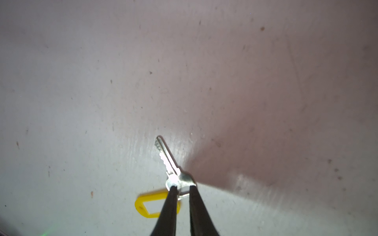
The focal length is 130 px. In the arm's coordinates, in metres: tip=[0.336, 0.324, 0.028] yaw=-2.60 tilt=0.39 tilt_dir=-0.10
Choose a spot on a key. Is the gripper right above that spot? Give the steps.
Key: at (166, 157)
Spot straight below the gripper: (185, 179)
Error right in the image: about -0.016 m
Error up in the image: about 0.016 m
Image right, in the arm's axes = (cos(yaw), sin(yaw)) = (cos(-2.60), sin(-2.60)) = (-0.857, -0.516)
Image up, in the arm's axes = (-sin(yaw), cos(yaw)) = (0.516, -0.857)
Move = error right * image right + error up * image up = -0.016 * (-0.857, -0.516) + 0.016 * (0.516, -0.857) = (0.022, -0.005) m
Target = tip + move = (0.336, 0.324) + (0.022, -0.005) = (0.358, 0.319) m
Length of the move = sqrt(0.022^2 + (-0.005)^2) = 0.023 m
Lined up (within 0.02 m)? 0.023 >= 0.02, so no
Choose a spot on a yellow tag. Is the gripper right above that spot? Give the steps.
Yellow tag: at (143, 204)
Spot straight below the gripper: (185, 179)
Error right in the image: about -0.043 m
Error up in the image: about -0.036 m
Image right, in the arm's axes = (cos(yaw), sin(yaw)) = (cos(-2.60), sin(-2.60)) = (-0.857, -0.516)
Image up, in the arm's axes = (-sin(yaw), cos(yaw)) = (0.516, -0.857)
Move = error right * image right + error up * image up = -0.043 * (-0.857, -0.516) + (-0.036) * (0.516, -0.857) = (0.018, 0.053) m
Target = tip + move = (0.336, 0.324) + (0.018, 0.053) = (0.354, 0.377) m
Length of the move = sqrt(0.018^2 + 0.053^2) = 0.056 m
Lined up (within 0.02 m)? 0.056 >= 0.02, so no
